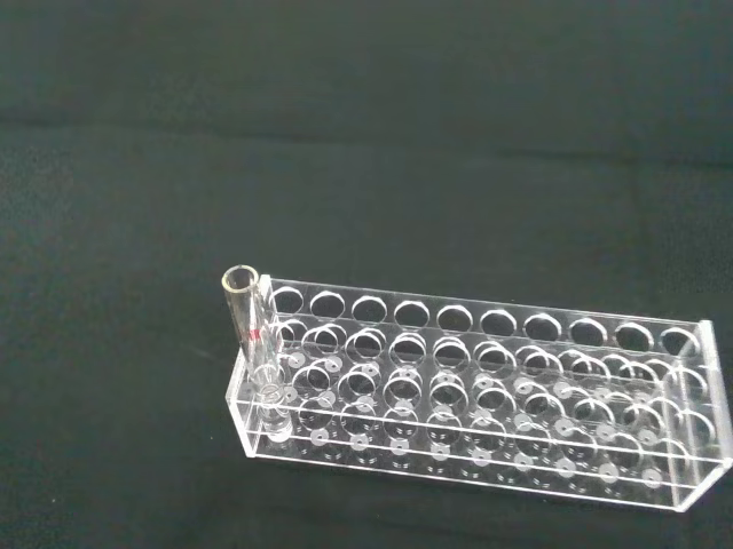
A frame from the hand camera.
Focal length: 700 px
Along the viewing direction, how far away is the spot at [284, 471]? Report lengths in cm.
Looks like 40.8 cm.
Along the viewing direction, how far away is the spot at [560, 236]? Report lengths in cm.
Looks like 51.8 cm.
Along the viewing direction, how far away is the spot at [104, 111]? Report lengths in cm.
Looks like 60.4 cm.
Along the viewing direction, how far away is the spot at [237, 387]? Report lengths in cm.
Looks like 36.0 cm.
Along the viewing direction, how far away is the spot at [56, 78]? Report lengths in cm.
Looks like 63.2 cm.
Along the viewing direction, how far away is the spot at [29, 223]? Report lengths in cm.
Looks like 52.6 cm.
